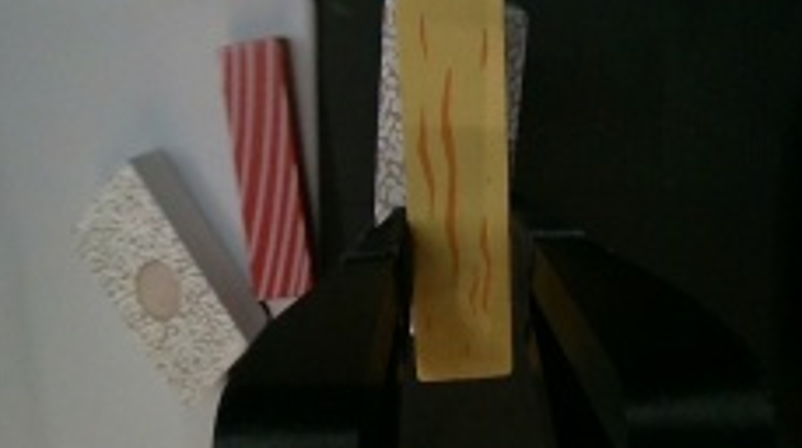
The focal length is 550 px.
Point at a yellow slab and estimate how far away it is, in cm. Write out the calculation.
Location: (453, 173)
Edges: (406, 183), (507, 180)
Apparent size = √((507 − 406)² + (183 − 180)²) = 101 px
Actual size ≈ 2.4 cm
Distance from the camera = focal length × actual size / apparent size = 550 × 2.4 / 101 = 13.1 cm
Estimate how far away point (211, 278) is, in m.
0.22
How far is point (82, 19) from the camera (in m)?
0.23
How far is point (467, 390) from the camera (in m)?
0.25
